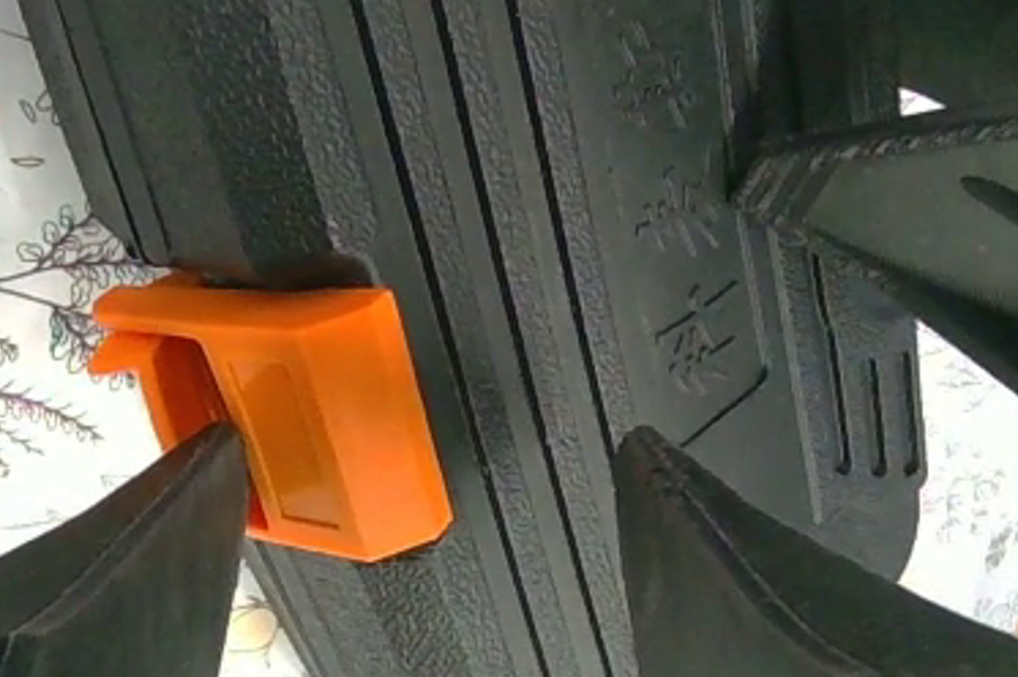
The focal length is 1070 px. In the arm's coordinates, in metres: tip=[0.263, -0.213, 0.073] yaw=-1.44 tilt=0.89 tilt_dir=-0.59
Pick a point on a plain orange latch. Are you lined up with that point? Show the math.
Plain orange latch: pixel (304, 369)
Going straight down, the gripper lands at: (427, 447)
Error right in the picture: about -0.022 m
Error up in the picture: about 0.016 m
Picture right, in the arm's axes = (cos(yaw), sin(yaw)) = (cos(-1.44), sin(-1.44)) = (0.130, -0.991)
Picture up, in the arm's axes = (-sin(yaw), cos(yaw)) = (0.991, 0.130)
Move = error right * picture right + error up * picture up = -0.022 * (0.130, -0.991) + 0.016 * (0.991, 0.130) = (0.013, 0.024) m
New position = tip + move = (0.263, -0.213) + (0.013, 0.024) = (0.276, -0.189) m
Distance to move = sqrt(0.013^2 + 0.024^2) = 0.027 m
Lined up (within 0.02 m)? 0.027 >= 0.02, so no
